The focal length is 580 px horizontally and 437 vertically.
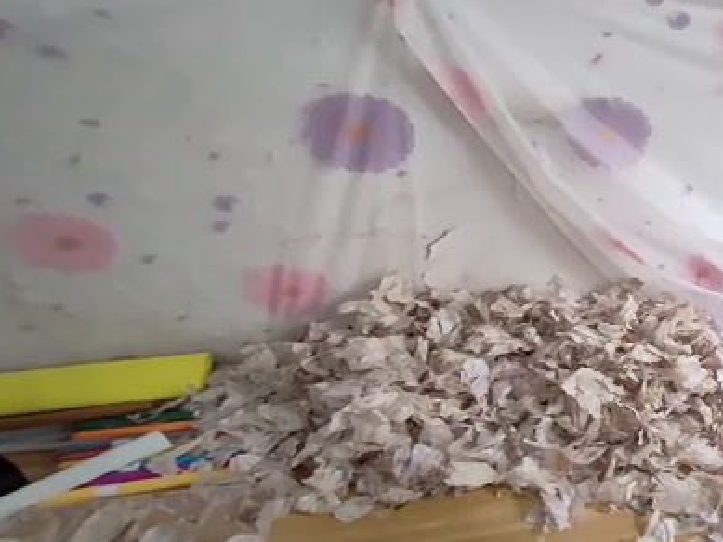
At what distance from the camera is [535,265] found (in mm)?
631

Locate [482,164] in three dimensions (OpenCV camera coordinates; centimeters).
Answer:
(10.5, -13.6, 56.7)

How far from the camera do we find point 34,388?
0.67 m

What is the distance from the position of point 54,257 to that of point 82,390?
16.3cm

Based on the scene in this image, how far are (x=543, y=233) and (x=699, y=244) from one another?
17.7 centimetres

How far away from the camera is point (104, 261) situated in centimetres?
69.8

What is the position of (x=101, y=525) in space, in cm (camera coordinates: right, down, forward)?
(-16.9, 24.5, 55.2)

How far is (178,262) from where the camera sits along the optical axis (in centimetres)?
68.4

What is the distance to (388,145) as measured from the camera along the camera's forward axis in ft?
1.89

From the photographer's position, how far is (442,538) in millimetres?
448

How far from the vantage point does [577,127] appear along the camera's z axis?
0.52 metres

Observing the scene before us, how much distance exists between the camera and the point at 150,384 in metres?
0.69

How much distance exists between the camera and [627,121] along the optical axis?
517 millimetres

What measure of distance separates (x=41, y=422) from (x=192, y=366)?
0.374 ft

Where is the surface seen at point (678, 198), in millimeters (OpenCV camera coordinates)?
(309, -104, 549)

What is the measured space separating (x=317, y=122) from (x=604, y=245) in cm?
30.5
